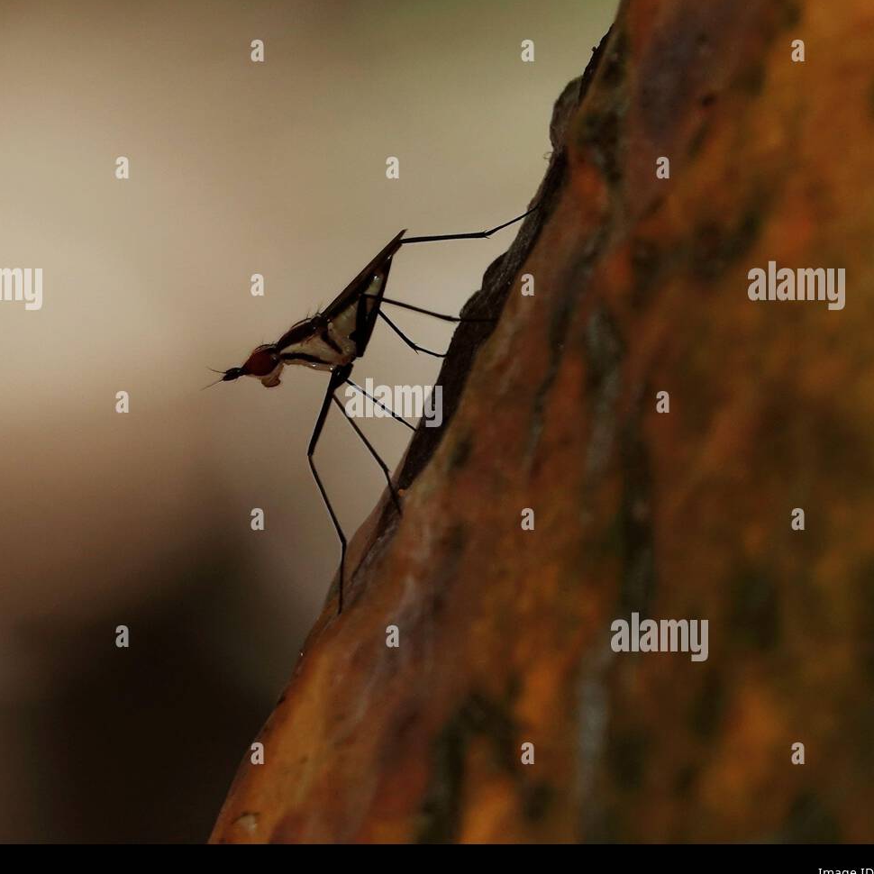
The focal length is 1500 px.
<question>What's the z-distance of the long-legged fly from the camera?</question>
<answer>62 millimeters</answer>
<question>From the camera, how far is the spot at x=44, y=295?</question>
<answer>71 millimeters</answer>
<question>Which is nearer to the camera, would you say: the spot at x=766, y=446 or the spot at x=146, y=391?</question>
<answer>the spot at x=766, y=446</answer>
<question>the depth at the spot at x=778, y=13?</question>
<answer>46 millimeters</answer>
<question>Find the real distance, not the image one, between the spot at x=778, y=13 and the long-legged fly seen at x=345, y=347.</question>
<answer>23 millimeters</answer>
